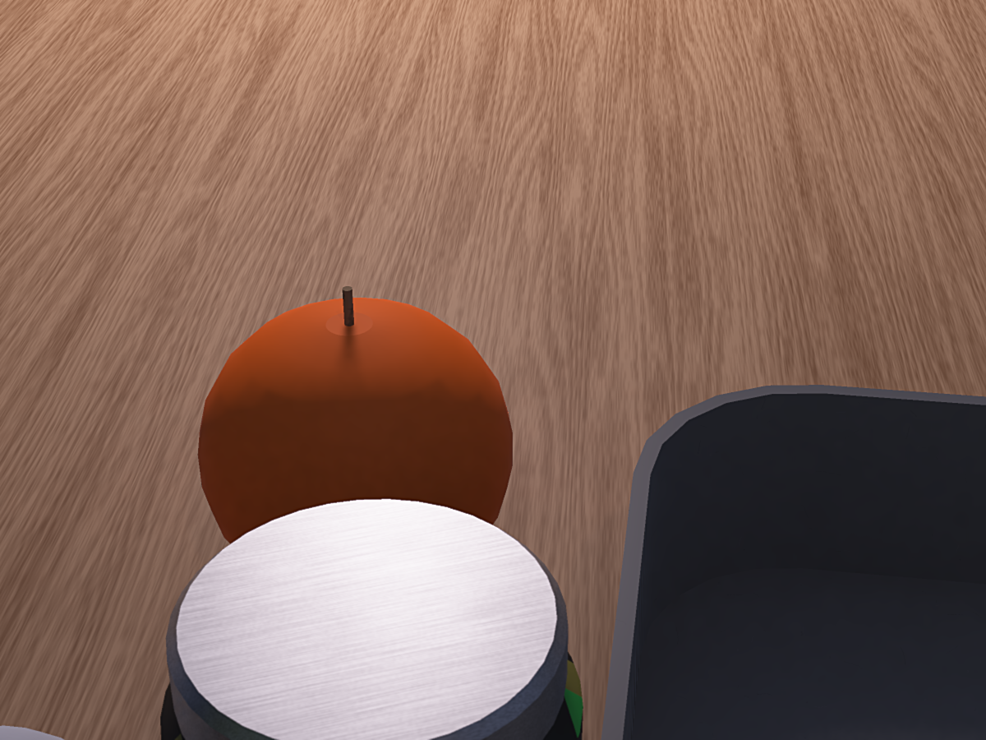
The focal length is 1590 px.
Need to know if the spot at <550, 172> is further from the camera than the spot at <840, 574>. Yes.
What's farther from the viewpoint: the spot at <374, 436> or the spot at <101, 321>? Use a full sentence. Comparing the spot at <374, 436> with the spot at <101, 321>, the object at greater depth is the spot at <101, 321>.
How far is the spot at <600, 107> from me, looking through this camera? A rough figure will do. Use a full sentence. In camera coordinates, the spot at <600, 107> has a depth of 28 inches.
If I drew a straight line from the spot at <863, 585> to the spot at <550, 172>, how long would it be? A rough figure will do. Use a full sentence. The estimated distance from the spot at <550, 172> to the spot at <863, 585> is 11 inches.
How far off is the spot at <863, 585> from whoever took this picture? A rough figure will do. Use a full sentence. The spot at <863, 585> has a depth from the camera of 17 inches.
